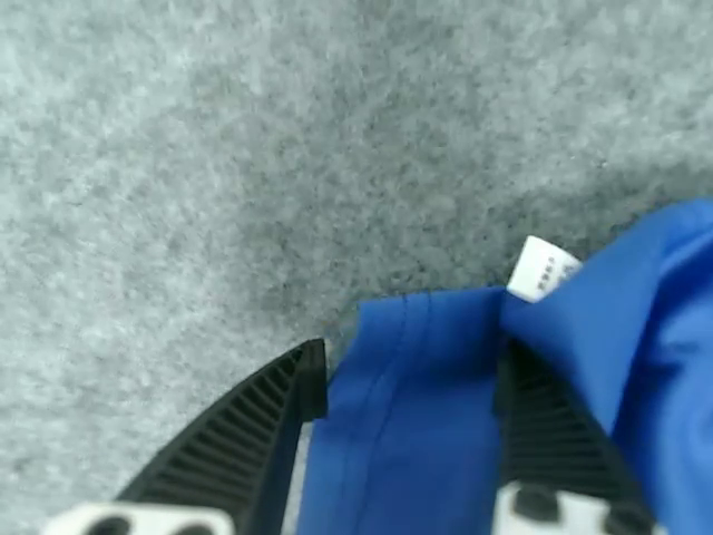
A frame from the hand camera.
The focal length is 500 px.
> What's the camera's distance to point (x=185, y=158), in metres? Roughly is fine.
The depth of point (x=185, y=158) is 0.13 m.
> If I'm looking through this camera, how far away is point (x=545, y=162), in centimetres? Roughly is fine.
The camera is separated from point (x=545, y=162) by 13 cm.
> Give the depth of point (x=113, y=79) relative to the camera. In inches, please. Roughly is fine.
In camera coordinates, point (x=113, y=79) has a depth of 5 in.
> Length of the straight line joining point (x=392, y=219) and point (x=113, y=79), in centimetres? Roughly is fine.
The actual distance between point (x=392, y=219) and point (x=113, y=79) is close to 8 cm.
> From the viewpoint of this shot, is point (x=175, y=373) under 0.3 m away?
Yes
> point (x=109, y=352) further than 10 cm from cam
Yes
